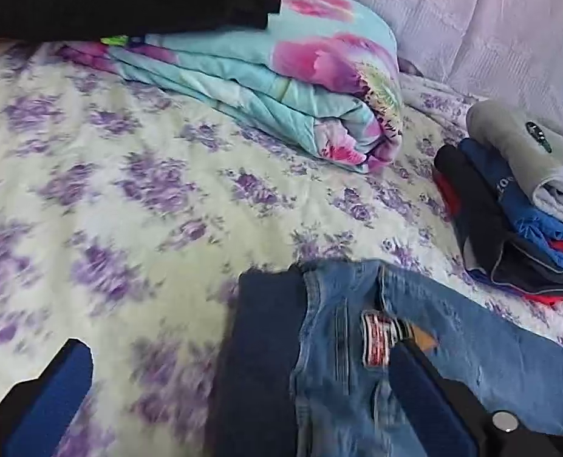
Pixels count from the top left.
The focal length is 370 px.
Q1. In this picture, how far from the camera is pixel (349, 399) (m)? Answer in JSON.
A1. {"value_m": 0.188}

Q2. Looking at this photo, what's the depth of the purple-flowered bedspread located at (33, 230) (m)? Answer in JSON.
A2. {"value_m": 0.213}

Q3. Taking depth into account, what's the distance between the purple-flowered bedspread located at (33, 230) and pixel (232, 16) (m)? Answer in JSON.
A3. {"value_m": 0.299}

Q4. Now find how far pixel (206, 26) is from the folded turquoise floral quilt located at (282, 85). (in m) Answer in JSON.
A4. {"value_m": 0.107}

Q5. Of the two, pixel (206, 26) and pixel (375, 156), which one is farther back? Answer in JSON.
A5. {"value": "pixel (375, 156)"}

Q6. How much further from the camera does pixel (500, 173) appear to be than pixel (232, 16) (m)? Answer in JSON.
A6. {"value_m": 0.059}

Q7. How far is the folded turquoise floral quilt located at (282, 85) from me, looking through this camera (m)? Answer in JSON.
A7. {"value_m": 0.385}

